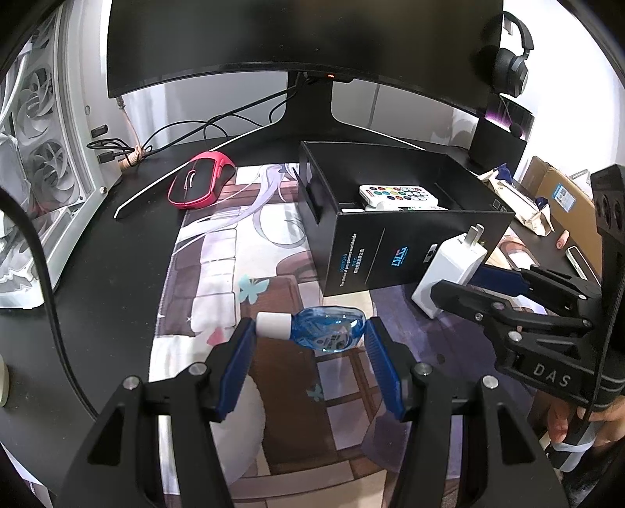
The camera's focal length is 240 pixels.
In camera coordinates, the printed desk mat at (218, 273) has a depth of 18.2 cm.
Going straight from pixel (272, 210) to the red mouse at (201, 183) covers 8.4 cm.
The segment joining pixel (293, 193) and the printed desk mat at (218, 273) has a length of 13.4 cm.
